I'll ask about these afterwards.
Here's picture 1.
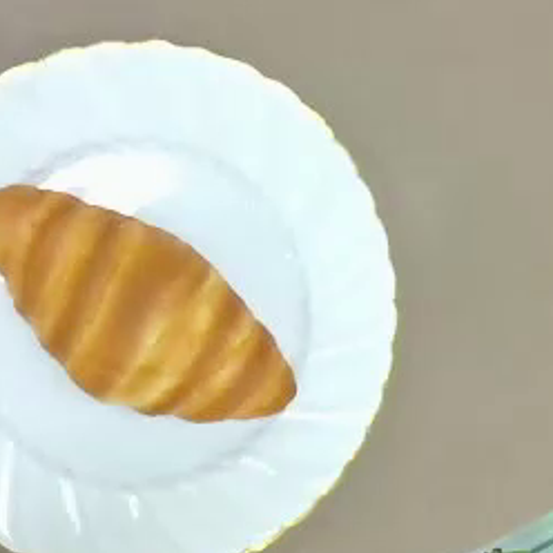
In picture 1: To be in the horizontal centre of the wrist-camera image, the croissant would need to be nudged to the right.
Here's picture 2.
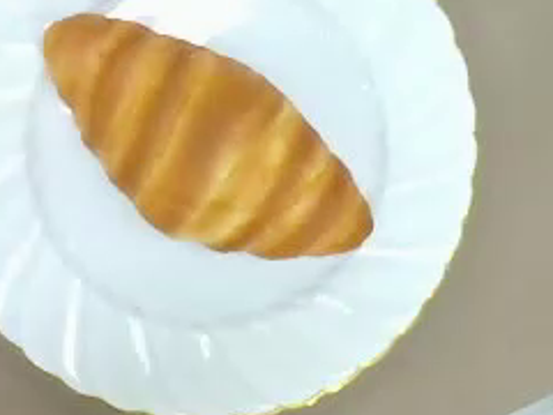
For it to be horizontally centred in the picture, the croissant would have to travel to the right.
